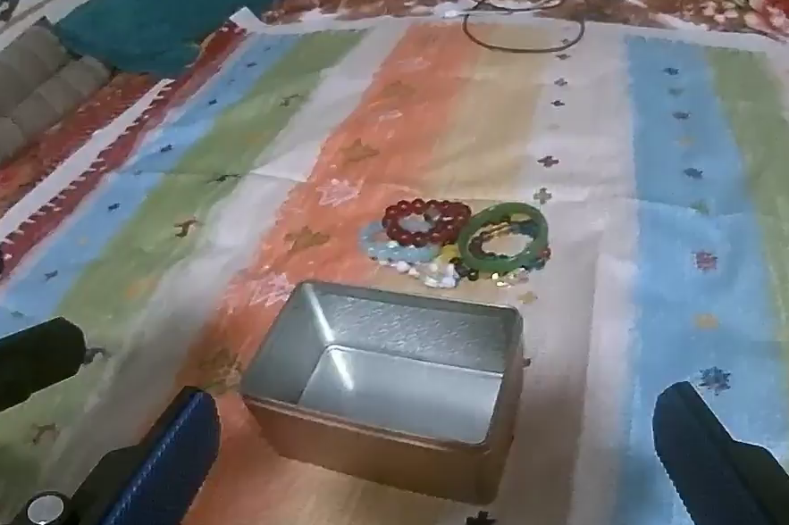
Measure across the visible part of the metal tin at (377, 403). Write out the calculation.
Physical span ≈ 11.0 cm
Endpoints: (365, 478), (396, 293)
Span in the image = √((396 - 365)² + (478 - 293)²) = 188 px
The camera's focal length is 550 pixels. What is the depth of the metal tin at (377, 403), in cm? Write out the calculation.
Distance from the camera = focal length · physical span / span in the image = 550 · 11.0 / 188 = 32.2 cm
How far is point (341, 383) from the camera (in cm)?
34.9
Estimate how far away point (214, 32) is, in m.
0.82
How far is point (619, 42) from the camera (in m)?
0.70
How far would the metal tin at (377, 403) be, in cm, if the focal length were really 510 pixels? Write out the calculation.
Distance from the camera = focal length · physical span / span in the image = 510 · 11.0 / 188 = 29.8 cm
